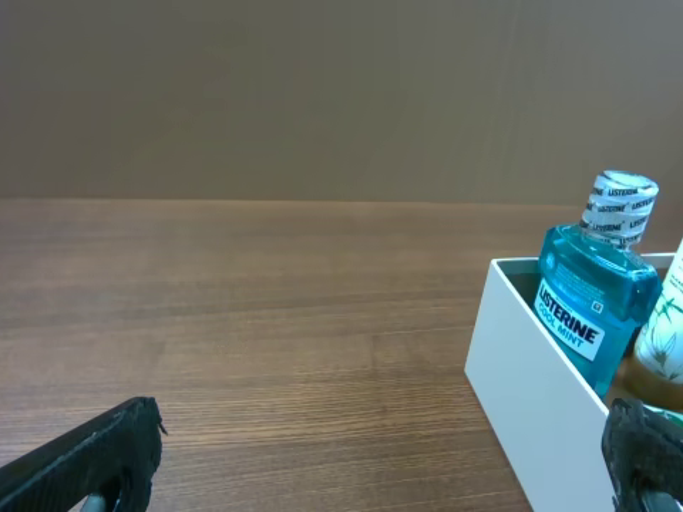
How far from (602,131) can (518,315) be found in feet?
1.532

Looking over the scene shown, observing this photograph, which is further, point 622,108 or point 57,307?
point 622,108

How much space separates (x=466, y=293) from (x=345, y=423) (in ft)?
0.648

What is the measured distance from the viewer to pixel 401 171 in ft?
1.986

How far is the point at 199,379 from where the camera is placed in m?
0.339

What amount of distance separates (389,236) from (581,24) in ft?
1.116

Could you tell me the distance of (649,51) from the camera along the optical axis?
1.773 feet

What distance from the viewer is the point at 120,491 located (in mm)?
87

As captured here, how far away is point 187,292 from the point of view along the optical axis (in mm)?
431

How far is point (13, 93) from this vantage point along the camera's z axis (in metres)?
0.529

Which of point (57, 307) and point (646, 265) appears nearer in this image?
point (646, 265)

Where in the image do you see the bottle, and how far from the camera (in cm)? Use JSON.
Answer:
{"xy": [594, 296], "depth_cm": 24.4}

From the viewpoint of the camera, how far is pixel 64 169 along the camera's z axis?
22.71 inches

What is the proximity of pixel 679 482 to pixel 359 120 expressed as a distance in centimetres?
53.9

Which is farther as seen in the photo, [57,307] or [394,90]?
[394,90]

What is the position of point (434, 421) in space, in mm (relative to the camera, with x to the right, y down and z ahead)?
(64, 113, 308)

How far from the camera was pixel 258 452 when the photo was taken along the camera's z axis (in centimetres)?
28.6

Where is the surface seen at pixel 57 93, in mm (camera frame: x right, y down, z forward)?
(-308, -178, 531)
